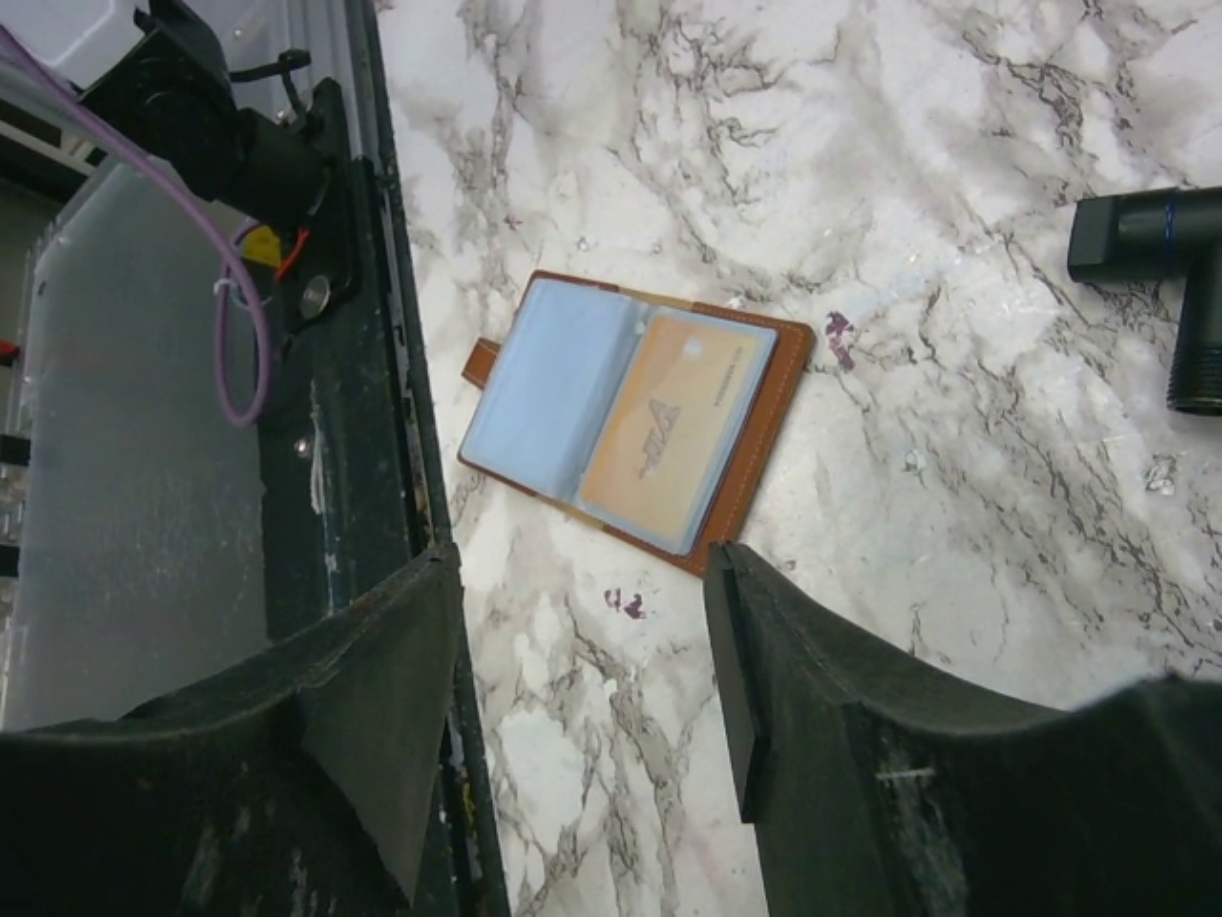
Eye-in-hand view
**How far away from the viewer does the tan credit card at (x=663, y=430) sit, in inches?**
Depth: 12.0 in.

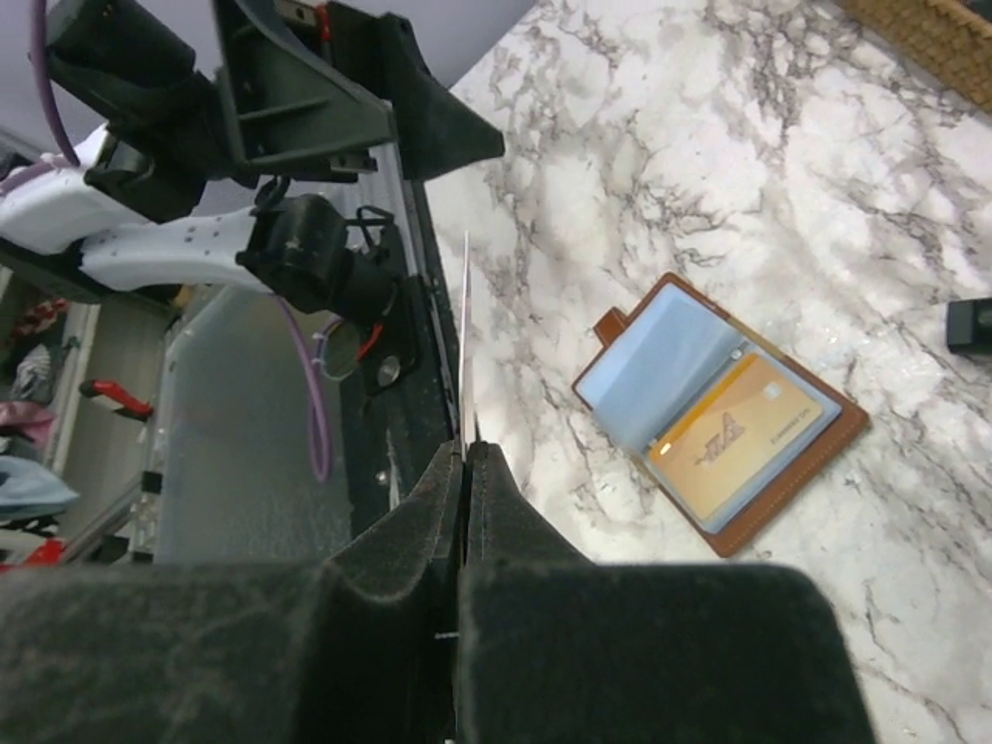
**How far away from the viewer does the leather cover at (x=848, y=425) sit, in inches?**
Depth: 11.8 in.

